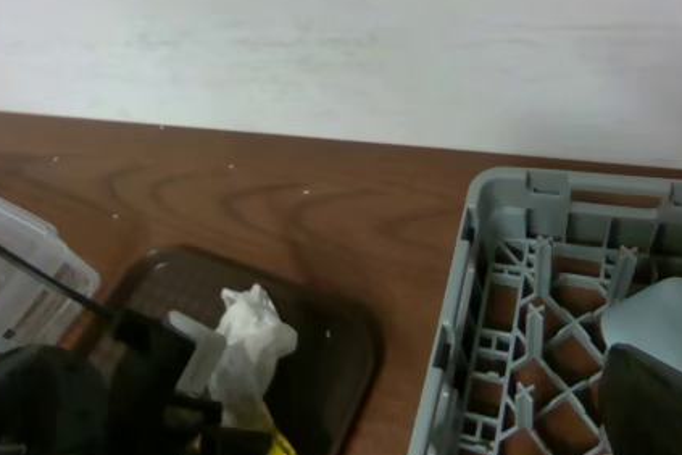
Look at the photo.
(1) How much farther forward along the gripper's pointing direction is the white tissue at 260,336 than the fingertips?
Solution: About 26.8 cm, forward only.
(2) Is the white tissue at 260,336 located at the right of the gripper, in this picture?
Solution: No
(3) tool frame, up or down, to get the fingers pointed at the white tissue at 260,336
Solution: Move the gripper down.
